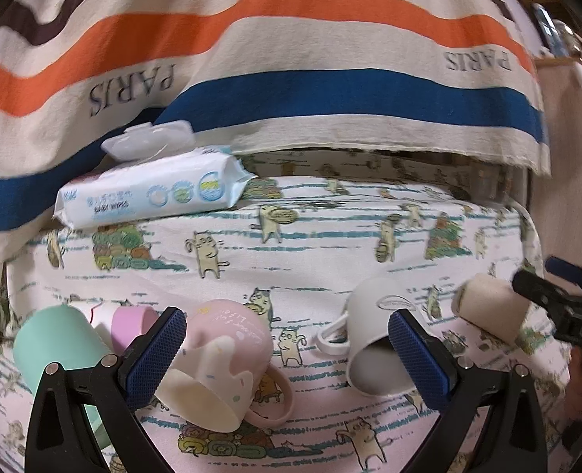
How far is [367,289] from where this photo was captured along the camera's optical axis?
24.0cm

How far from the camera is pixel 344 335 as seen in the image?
0.866 feet

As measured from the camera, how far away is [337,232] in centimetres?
24.5

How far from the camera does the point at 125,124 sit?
215mm

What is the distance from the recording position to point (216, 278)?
0.23 metres

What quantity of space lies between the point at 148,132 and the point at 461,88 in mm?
439

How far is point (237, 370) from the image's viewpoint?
0.453 ft

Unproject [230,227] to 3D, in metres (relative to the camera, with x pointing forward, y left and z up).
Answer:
(0.223, 0.058, 0.008)

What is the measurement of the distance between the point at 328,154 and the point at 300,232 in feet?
0.66

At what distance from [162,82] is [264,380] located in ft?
1.14

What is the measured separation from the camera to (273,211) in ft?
0.76

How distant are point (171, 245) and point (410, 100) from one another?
34.3 centimetres

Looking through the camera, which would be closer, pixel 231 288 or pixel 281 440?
pixel 281 440

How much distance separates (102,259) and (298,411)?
0.815 feet

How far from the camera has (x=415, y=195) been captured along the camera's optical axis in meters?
0.34

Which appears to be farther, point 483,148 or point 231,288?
point 483,148

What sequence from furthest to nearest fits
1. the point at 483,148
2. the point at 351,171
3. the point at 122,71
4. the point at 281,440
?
the point at 351,171 → the point at 483,148 → the point at 122,71 → the point at 281,440

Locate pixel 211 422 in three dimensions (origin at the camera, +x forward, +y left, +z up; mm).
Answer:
(135, 60, -141)

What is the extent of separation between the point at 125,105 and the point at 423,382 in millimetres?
335

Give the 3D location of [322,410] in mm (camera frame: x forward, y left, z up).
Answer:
(166, -28, -148)

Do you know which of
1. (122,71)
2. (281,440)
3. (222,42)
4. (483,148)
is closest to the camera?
(281,440)

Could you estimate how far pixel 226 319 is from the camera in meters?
0.17

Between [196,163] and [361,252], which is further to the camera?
[361,252]
